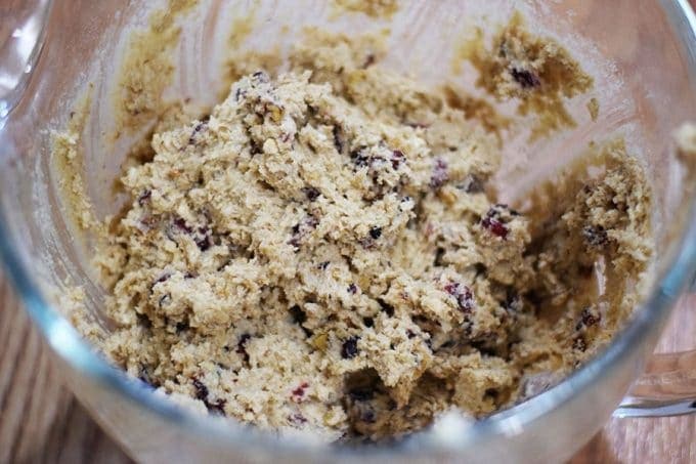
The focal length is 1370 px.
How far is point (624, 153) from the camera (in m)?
0.426
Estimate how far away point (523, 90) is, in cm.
46.0
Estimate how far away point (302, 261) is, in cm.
42.1
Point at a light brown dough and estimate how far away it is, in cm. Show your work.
Pixel: (359, 254)
Endpoints: (101, 250), (646, 262)
Size in pixels = √((646 - 101)² + (262 - 250)²) = 545 px
Physical size ≈ 17.0 cm
Depth = focal length · physical size / size in pixels = 1370 · 17.0 / 545 = 42.7 cm
